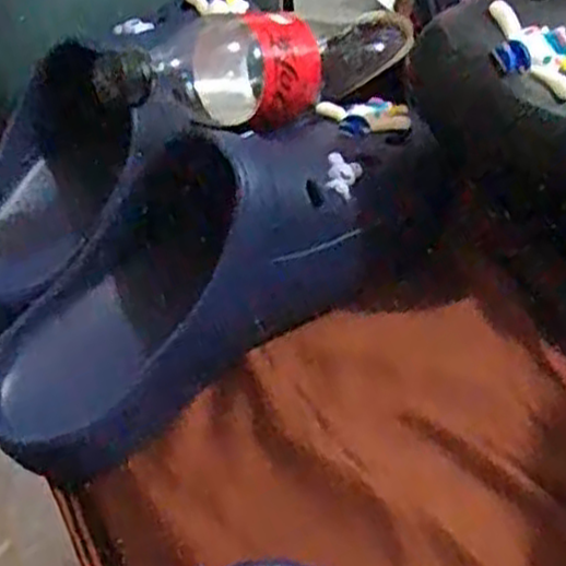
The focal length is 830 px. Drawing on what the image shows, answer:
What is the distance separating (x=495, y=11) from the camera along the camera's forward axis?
16.36 inches

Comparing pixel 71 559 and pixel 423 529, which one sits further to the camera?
pixel 71 559

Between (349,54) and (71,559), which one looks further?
(71,559)

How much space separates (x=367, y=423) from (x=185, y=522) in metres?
0.108

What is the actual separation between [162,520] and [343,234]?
6.95 inches

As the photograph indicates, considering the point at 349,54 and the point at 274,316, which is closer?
the point at 274,316

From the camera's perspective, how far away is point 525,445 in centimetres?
44.4

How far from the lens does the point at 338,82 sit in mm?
539

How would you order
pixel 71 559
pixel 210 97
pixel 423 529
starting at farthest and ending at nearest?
pixel 71 559, pixel 210 97, pixel 423 529

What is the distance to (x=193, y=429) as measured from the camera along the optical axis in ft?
1.450

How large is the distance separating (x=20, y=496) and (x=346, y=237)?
78.9 cm

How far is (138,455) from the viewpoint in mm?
433

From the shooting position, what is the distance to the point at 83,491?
424 mm

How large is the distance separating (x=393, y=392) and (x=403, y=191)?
109 millimetres

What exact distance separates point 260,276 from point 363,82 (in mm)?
181

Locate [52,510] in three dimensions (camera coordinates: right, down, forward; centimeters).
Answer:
(-29.1, 28.9, 105.3)

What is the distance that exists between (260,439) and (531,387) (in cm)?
14.9

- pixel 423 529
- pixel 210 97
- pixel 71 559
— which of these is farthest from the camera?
pixel 71 559

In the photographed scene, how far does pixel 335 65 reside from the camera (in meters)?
0.536

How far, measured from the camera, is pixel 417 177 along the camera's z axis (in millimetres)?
452

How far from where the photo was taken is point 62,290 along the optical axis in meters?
0.461

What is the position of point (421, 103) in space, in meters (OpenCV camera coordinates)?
(0.076, -0.099, 0.459)

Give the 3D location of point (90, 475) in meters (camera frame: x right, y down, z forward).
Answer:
(-0.099, 0.099, 0.427)
